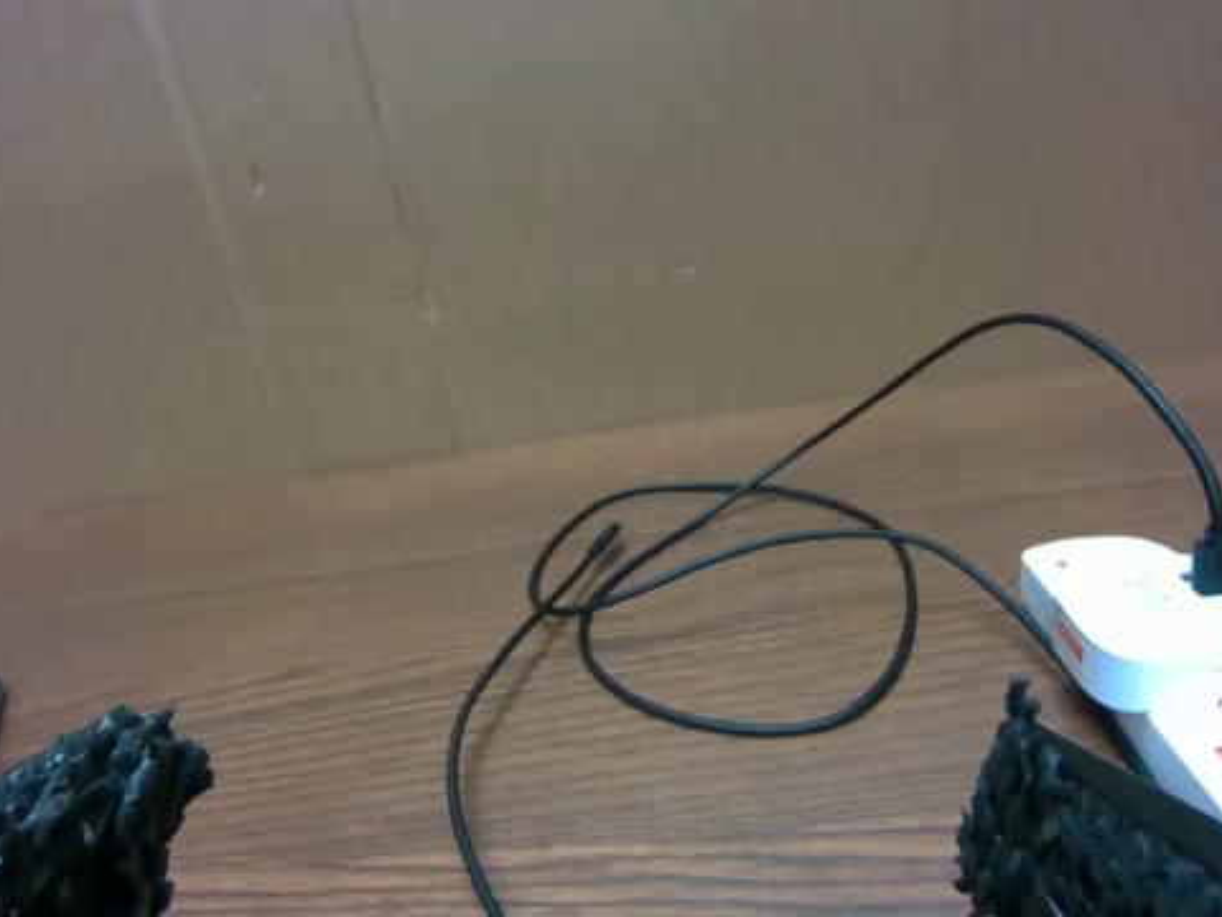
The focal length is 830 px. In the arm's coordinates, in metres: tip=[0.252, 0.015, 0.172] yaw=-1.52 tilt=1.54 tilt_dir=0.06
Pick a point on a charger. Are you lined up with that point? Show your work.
Charger: at (1154, 638)
Going straight down, the gripper lands: below the image
Error right in the image ≈ 0.169 m
Error up in the image ≈ 0.154 m
Image right, in the arm's axes = (cos(yaw), sin(yaw)) = (cos(-1.52), sin(-1.52)) = (0.051, -0.999)
Image up, in the arm's axes = (-sin(yaw), cos(yaw)) = (0.999, 0.051)
Move = error right × image right + error up × image up = 0.169 × (0.051, -0.999) + 0.154 × (0.999, 0.051) = (0.162, -0.161) m
Goal = tip + move = (0.252, 0.015) + (0.162, -0.161) = (0.414, -0.146) m
Distance to move = √(0.162² + (-0.161)²) = 0.228 m
Lined up (within 0.02 m)? 0.228 ≥ 0.02, so no
